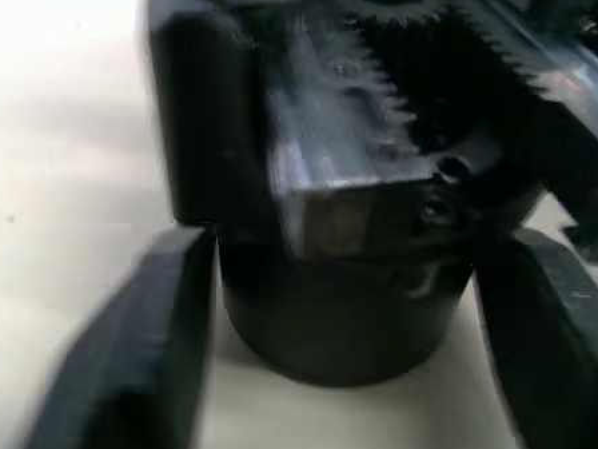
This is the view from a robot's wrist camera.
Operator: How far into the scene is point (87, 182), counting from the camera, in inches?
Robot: It's about 5.0 inches away.
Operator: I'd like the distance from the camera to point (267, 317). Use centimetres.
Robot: It's 8.3 centimetres away.
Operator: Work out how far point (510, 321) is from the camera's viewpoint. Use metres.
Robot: Somewhere near 0.077 metres.
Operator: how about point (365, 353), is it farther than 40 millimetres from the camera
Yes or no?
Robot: Yes
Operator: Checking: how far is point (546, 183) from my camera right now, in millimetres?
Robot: The depth is 60 millimetres.
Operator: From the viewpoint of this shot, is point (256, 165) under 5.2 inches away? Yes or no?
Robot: Yes
